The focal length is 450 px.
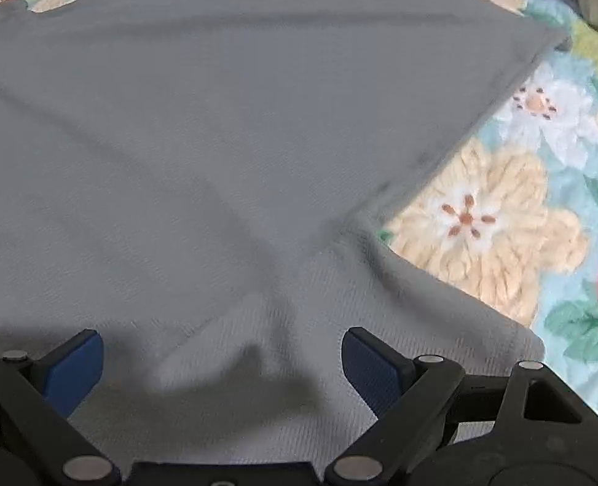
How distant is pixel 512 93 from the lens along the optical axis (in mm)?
357

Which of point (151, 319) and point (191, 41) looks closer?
point (151, 319)

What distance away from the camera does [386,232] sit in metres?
0.278

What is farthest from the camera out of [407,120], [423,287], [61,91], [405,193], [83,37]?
[83,37]

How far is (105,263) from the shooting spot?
27.1 cm

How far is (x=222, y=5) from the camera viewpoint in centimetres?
44.7

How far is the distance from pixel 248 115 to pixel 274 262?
0.134m

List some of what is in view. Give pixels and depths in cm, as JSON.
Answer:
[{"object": "floral bedspread", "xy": [536, 225], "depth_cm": 27.7}]

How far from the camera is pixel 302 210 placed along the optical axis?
11.39 inches

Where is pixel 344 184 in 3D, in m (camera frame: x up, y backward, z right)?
(0.039, -0.301, 0.030)

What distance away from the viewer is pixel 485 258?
0.870ft

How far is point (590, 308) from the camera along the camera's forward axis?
0.241 m

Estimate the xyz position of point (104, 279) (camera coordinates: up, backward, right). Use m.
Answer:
(-0.023, -0.264, -0.120)

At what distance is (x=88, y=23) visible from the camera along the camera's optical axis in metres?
0.447

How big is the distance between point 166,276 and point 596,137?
0.361 meters

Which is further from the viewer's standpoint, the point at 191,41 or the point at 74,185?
the point at 191,41

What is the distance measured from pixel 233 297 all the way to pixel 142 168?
12.7cm

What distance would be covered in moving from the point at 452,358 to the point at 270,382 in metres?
0.097
